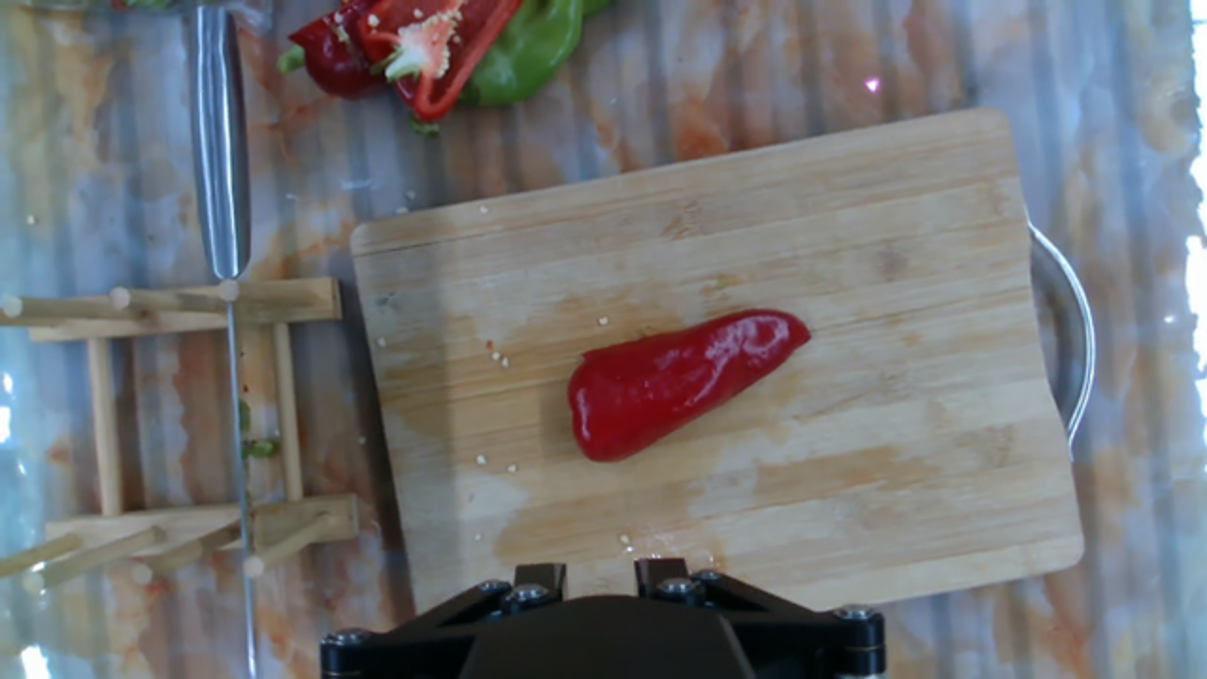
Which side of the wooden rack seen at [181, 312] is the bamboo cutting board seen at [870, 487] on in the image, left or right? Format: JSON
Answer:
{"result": "right"}
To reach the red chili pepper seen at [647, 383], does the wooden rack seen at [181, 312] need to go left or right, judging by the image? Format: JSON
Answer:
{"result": "right"}
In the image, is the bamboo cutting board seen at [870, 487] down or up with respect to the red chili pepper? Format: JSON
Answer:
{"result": "down"}
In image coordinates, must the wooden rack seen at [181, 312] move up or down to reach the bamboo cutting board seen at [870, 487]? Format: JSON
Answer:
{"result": "down"}
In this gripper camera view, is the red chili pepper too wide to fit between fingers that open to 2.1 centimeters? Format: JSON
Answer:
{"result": true}
